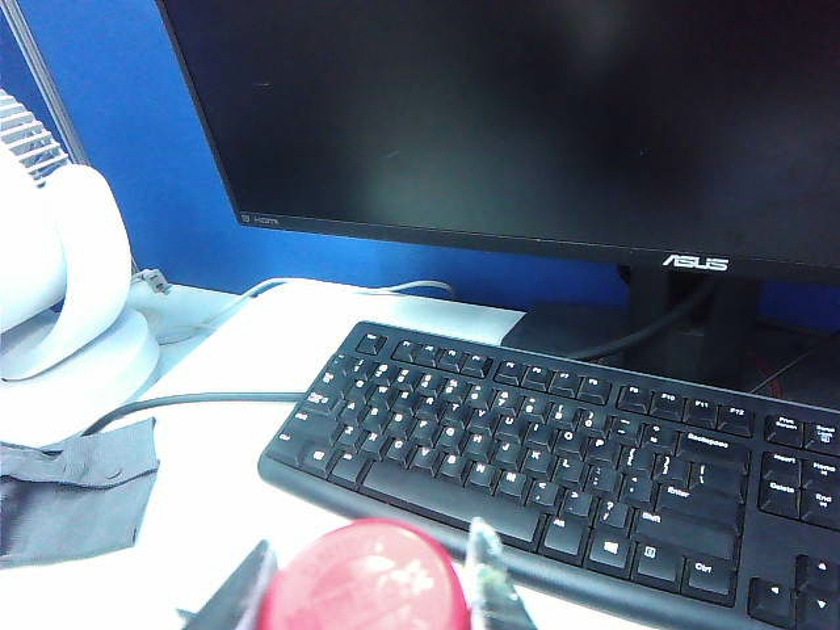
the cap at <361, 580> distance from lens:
9 centimeters.
